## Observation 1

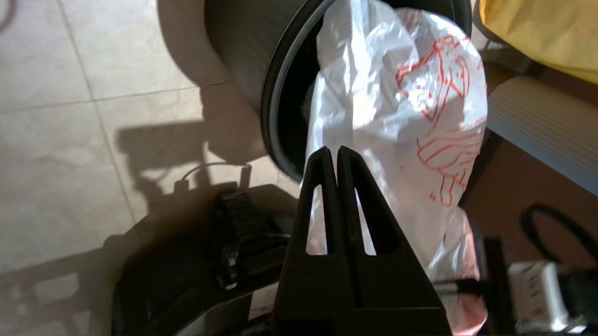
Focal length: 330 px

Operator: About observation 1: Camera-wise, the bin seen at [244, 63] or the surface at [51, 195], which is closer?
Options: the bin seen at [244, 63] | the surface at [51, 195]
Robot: the bin seen at [244, 63]
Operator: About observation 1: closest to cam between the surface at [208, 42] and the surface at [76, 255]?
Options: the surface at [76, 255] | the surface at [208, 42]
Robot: the surface at [208, 42]
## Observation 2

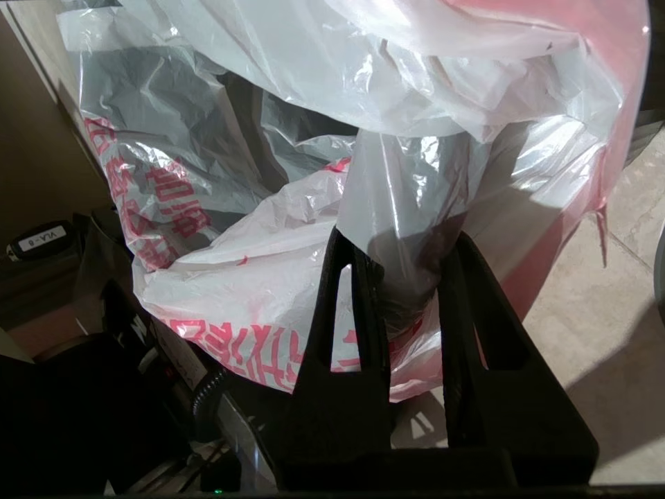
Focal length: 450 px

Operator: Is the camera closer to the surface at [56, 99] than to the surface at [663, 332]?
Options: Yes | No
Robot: No
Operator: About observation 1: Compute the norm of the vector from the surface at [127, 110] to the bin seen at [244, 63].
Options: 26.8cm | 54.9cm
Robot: 26.8cm
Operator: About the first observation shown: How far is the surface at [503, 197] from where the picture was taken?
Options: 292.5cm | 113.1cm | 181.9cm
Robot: 113.1cm
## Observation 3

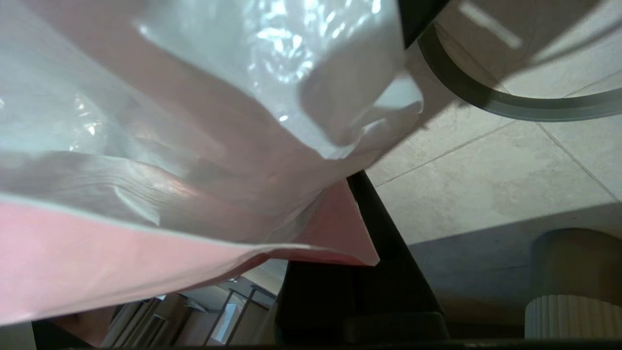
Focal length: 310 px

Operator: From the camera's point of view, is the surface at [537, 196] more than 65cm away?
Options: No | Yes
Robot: No
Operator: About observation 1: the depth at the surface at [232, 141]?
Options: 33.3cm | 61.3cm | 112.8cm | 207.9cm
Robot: 61.3cm
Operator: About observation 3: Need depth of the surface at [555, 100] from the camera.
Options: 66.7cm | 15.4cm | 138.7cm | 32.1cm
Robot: 32.1cm
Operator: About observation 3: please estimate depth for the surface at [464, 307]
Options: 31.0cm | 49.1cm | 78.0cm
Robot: 78.0cm
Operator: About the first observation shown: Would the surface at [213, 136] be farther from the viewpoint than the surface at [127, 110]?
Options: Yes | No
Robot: Yes
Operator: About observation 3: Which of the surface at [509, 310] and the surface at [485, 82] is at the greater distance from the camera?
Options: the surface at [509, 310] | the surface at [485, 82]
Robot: the surface at [509, 310]
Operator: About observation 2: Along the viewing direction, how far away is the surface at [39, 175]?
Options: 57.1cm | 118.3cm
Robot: 118.3cm
